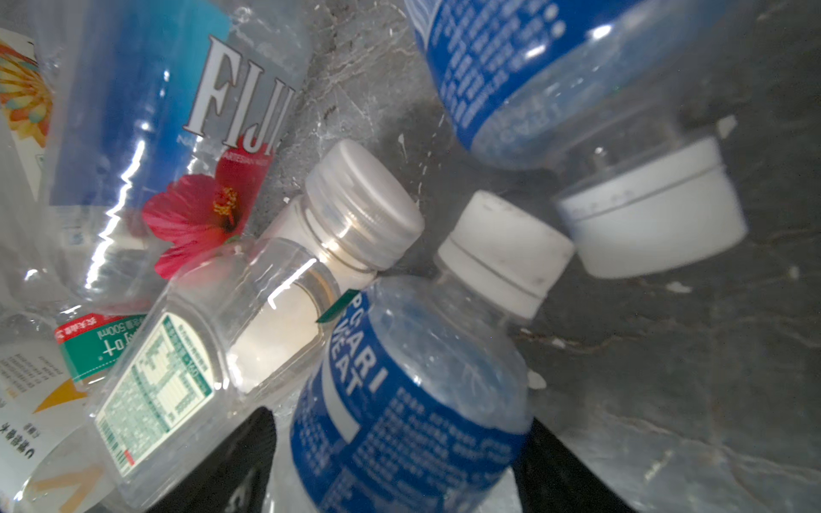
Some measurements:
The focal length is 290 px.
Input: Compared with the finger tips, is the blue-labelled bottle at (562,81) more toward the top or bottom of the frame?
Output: top
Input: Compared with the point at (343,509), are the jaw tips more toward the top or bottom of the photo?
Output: top
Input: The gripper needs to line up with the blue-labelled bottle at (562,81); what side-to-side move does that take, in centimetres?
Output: 3.2 cm right
